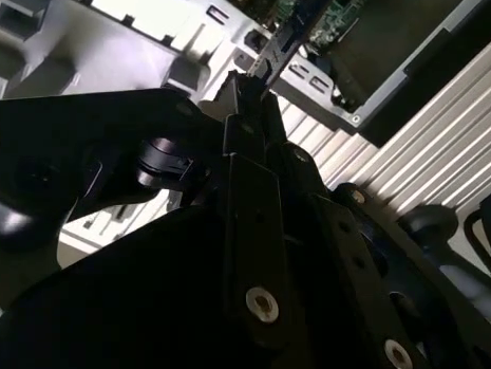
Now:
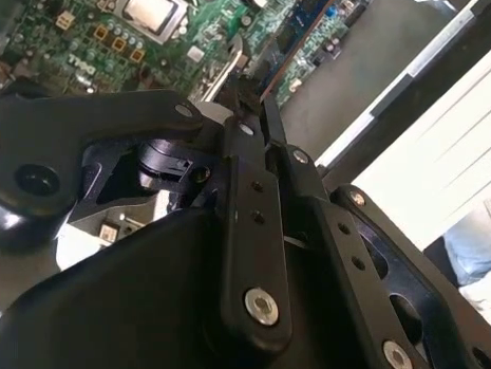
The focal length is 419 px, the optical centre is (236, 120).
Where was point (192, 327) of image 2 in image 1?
on the gripper
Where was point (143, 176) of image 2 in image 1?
on the gripper
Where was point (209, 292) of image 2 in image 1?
on the gripper
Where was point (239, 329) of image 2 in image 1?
on the gripper
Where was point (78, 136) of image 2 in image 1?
on the gripper
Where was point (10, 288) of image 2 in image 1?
on the gripper
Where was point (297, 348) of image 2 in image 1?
on the gripper
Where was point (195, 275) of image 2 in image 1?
on the gripper
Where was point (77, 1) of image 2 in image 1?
out of view
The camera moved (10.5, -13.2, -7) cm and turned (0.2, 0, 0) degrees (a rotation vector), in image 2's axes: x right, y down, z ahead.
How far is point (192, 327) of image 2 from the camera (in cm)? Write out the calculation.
Match in image 1: it moves with the camera, so can't triangulate
Depth ~ 6.3 cm
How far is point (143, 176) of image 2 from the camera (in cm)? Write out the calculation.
Match in image 1: it moves with the camera, so can't triangulate
Depth ~ 10.4 cm
